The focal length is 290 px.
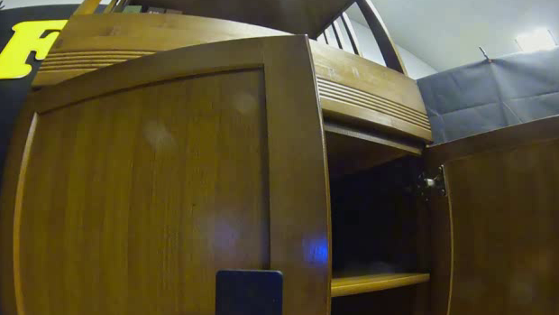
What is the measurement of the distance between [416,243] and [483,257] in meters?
0.128

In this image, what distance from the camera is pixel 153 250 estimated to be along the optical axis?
14.7 centimetres

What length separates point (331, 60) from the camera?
0.409m

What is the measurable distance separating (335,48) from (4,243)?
0.511 metres

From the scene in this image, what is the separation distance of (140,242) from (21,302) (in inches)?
6.14

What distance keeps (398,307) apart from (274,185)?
1.429 ft

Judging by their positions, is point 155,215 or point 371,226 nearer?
point 155,215

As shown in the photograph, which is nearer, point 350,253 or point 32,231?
point 32,231

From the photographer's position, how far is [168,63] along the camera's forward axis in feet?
0.622

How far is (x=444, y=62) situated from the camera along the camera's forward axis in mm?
2617

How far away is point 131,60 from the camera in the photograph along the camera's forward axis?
0.646ft

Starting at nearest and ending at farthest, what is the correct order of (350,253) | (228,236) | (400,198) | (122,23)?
(228,236)
(122,23)
(400,198)
(350,253)

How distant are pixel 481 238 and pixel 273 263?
35.2 centimetres

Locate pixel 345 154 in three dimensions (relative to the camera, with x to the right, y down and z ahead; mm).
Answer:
(110, -8, 475)

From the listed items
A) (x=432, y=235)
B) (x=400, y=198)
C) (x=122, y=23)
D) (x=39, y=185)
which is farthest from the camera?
(x=400, y=198)

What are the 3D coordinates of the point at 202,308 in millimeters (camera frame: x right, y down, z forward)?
(-41, 93, 134)

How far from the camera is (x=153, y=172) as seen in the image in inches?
6.42

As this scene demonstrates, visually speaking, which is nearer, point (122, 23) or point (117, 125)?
point (117, 125)

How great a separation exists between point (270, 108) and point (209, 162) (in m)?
0.051

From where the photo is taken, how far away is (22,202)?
171 millimetres

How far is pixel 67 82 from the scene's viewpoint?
0.661 ft

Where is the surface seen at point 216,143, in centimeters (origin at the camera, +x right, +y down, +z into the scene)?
(-3.6, -1.0, 16.6)

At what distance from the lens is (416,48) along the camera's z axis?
8.120 ft
